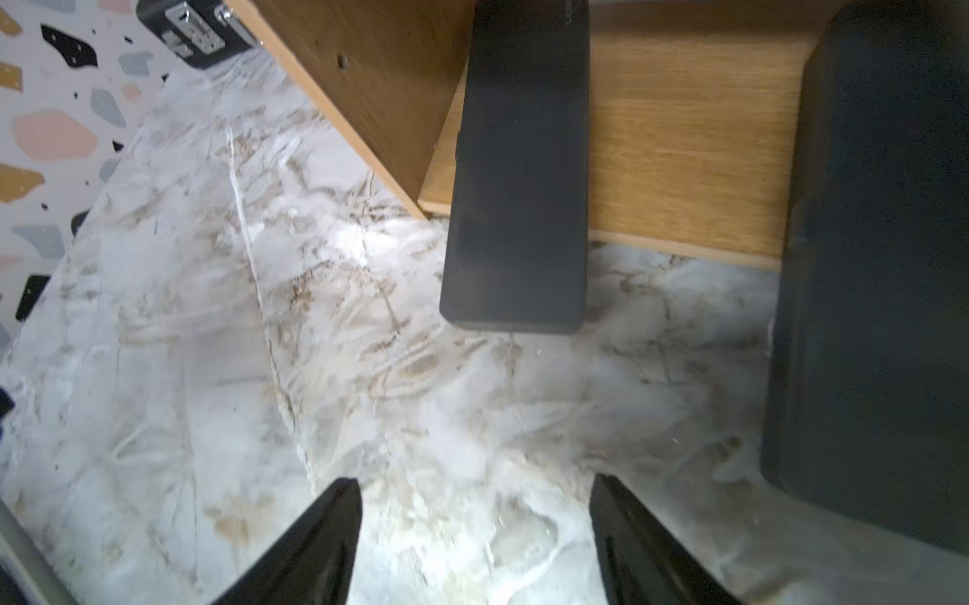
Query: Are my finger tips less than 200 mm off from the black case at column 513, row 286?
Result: Yes
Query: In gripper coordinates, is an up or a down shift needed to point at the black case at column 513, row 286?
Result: Up
